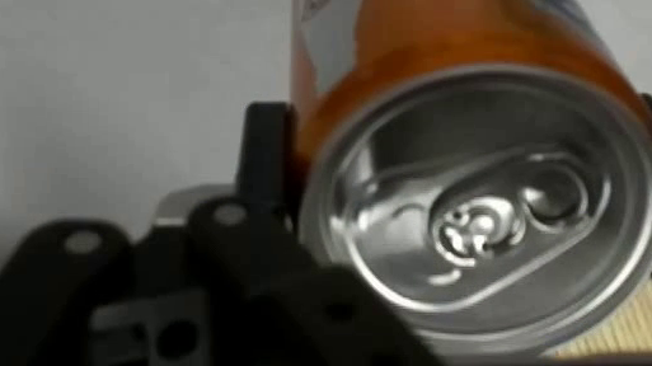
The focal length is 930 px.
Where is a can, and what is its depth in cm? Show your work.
Pixel: (477, 154)
Edges: (299, 214), (588, 23)
Size in pixels = sqrt((588 - 299)**2 + (214 - 23)**2) = 346 px
Actual size ~ 5.4 cm
Depth = focal length * actual size / size in pixels = 930 * 5.4 / 346 = 14.5 cm
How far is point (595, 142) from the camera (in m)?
0.137
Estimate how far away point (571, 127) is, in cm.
13.7
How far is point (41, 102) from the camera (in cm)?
27.5
